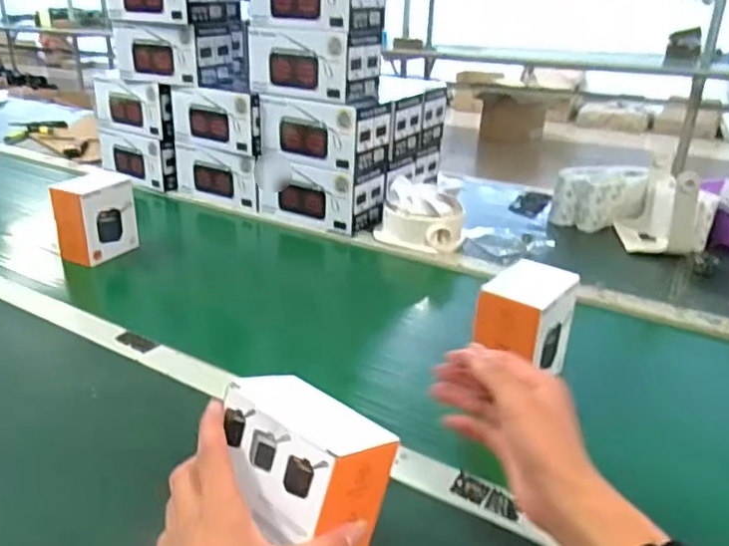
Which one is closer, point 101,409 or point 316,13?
point 101,409

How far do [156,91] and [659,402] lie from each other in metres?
0.913

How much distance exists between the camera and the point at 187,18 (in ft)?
3.197

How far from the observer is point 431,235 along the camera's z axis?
36.52 inches

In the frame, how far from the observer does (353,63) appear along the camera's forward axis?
0.916 metres

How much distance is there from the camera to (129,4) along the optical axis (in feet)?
3.280

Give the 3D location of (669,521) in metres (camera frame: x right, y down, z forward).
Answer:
(0.359, 0.293, 0.749)

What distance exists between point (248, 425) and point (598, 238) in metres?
0.808

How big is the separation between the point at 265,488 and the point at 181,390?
257mm

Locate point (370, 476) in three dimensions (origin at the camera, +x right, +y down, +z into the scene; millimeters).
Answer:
(3, 122, 371)

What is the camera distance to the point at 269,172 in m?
1.009

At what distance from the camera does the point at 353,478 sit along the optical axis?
0.357 meters

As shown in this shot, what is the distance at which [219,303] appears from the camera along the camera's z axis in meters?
1.171

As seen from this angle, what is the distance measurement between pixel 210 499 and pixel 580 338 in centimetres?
57.3

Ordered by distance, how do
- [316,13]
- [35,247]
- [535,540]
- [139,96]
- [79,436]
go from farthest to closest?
[35,247], [139,96], [316,13], [79,436], [535,540]

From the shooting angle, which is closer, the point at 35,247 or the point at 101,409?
the point at 101,409

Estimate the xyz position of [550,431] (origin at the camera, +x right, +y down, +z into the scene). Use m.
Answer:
(0.118, 0.101, 0.401)

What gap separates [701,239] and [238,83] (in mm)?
798

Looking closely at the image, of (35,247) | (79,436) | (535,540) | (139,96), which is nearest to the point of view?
(535,540)

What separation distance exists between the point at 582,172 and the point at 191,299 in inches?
29.78

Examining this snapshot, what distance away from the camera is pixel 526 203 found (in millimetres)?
1148

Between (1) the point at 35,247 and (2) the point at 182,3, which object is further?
(1) the point at 35,247

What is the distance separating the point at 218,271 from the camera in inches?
44.61
